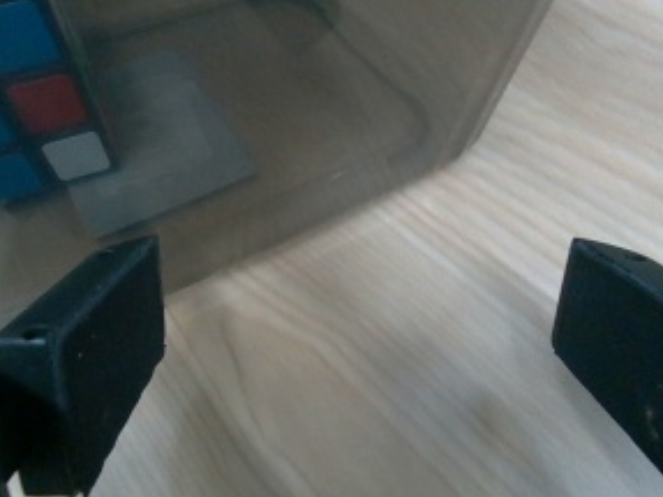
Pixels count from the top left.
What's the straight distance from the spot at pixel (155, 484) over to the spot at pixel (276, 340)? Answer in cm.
The distance from the spot at pixel (155, 484) to the spot at pixel (276, 340) is 4.0 centimetres.
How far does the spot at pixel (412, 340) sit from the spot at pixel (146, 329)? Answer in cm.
The vector from the spot at pixel (146, 329) to the spot at pixel (412, 340) has a length of 6.5 centimetres.
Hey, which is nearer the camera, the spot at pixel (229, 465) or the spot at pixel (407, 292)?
Comparing the spot at pixel (229, 465) with the spot at pixel (407, 292), the nearer to the camera is the spot at pixel (229, 465).
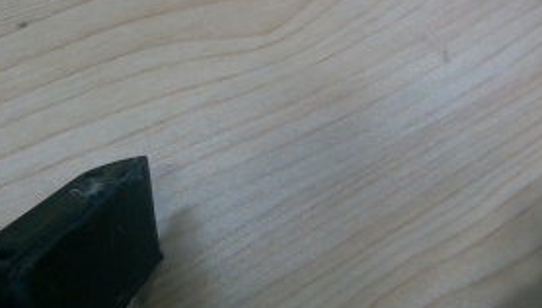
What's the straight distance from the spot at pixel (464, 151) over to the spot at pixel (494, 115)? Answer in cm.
The distance from the spot at pixel (464, 151) to the spot at pixel (494, 115) is 1.4 centimetres.
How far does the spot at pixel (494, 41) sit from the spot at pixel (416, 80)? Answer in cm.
The vector from the spot at pixel (416, 80) to the spot at pixel (494, 41) has a length of 2.7 centimetres.
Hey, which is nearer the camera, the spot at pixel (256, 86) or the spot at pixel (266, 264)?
Comparing the spot at pixel (256, 86) with the spot at pixel (266, 264), the nearer to the camera is the spot at pixel (266, 264).
